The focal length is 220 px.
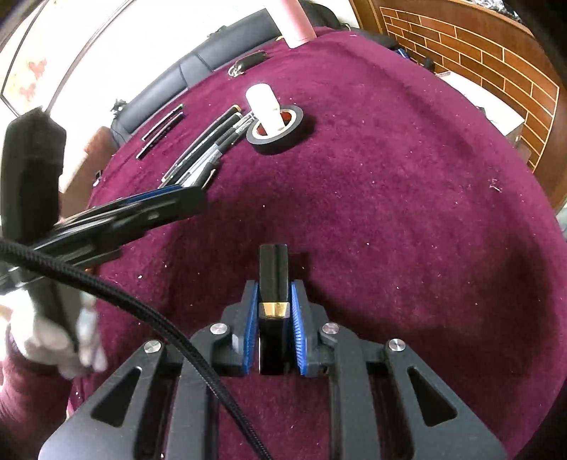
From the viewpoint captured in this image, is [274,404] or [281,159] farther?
[281,159]

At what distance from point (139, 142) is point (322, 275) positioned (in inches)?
24.21

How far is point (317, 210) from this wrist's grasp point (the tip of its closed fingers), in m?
0.06

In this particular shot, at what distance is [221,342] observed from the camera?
0.229ft

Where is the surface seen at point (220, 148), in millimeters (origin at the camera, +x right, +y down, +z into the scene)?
(-60, -97, 232)

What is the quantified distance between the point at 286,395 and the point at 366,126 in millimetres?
206

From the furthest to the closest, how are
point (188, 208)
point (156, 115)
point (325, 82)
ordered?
point (156, 115) > point (325, 82) > point (188, 208)

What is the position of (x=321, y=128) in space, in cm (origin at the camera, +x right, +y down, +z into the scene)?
(4.5, -9.6, 18.1)

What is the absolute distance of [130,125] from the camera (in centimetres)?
124.1

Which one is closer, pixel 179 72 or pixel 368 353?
pixel 368 353

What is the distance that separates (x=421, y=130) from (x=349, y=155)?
68 mm

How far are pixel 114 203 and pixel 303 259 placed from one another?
6.33 inches

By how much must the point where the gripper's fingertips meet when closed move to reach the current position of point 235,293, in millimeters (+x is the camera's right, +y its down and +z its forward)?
(-27, 5, 15)

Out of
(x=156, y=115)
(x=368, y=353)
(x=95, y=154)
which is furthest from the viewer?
(x=95, y=154)

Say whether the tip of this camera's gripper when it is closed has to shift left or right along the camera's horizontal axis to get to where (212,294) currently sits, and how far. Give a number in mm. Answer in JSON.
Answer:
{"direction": "left", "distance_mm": 46}

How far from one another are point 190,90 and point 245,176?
0.52 metres

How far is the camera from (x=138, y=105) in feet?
3.79

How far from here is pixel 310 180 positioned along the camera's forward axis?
6.29 inches

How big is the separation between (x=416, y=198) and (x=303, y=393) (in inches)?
5.25

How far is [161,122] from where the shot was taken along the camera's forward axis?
449mm

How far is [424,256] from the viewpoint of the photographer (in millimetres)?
99

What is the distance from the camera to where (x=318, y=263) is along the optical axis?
128mm

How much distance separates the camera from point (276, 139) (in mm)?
179

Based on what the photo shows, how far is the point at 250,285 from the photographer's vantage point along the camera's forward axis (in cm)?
10.9

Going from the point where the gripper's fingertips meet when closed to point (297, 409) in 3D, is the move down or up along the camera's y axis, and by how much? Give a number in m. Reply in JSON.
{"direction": "down", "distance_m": 0.061}

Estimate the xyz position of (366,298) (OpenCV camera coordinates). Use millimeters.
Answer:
(50, 35, 105)

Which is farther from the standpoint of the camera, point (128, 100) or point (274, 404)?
point (128, 100)
